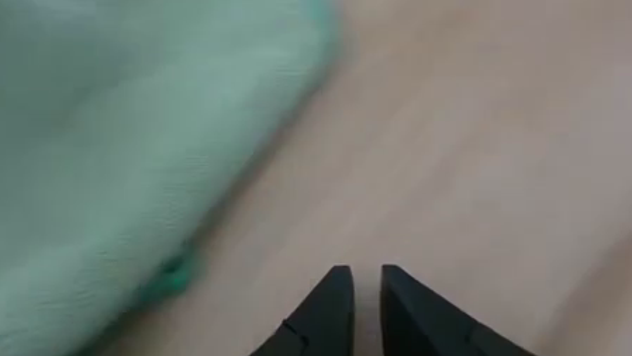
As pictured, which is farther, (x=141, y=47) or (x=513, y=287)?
(x=141, y=47)

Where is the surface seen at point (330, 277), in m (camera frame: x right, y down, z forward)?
(0.003, 0.021, 0.095)

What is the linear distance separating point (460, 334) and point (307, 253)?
52 millimetres

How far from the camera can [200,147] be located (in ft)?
0.41

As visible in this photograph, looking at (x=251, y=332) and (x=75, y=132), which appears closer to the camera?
(x=251, y=332)

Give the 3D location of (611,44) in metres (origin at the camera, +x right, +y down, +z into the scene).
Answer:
(0.087, -0.039, 0.135)

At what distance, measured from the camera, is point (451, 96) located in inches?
5.22

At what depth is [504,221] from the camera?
11.3cm

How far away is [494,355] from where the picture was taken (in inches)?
2.44

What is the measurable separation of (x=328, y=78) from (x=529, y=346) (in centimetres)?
9.2

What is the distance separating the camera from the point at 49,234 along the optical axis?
121 millimetres

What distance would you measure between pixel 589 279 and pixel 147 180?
0.371 ft

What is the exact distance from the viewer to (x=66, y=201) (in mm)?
125

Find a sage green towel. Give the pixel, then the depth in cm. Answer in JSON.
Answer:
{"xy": [38, 135], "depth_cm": 13.5}

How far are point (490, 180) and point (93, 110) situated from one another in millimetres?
115

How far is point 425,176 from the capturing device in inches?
4.77

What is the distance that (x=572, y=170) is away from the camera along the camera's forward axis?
117 millimetres
